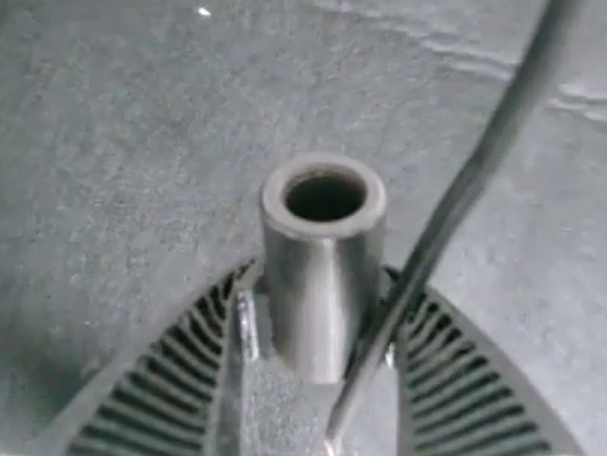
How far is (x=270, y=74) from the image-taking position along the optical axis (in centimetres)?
28.6

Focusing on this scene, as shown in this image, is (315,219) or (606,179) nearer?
(315,219)

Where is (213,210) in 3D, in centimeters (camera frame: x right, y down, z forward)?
(-3.8, -0.7, 28.9)

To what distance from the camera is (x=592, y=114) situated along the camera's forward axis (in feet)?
0.955

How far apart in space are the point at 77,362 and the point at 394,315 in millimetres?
214

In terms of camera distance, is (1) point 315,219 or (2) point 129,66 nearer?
(1) point 315,219

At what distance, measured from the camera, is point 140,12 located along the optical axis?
0.279 m

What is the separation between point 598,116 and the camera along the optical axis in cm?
29.1

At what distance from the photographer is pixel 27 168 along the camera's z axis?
285mm

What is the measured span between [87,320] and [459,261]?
0.527 ft

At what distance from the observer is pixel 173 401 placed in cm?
9.5

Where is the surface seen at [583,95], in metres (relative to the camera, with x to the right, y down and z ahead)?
(0.123, -0.058, 0.290)

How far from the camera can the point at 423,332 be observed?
0.366 ft

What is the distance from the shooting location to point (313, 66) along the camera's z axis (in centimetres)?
28.6

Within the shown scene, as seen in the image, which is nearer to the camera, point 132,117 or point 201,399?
point 201,399

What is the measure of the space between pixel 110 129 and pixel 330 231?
0.203 metres

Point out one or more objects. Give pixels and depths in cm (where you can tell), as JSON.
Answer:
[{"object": "dark sleeve", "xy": [322, 227], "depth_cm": 10.5}, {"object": "black cable", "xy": [522, 107]}]

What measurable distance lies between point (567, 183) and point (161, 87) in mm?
180
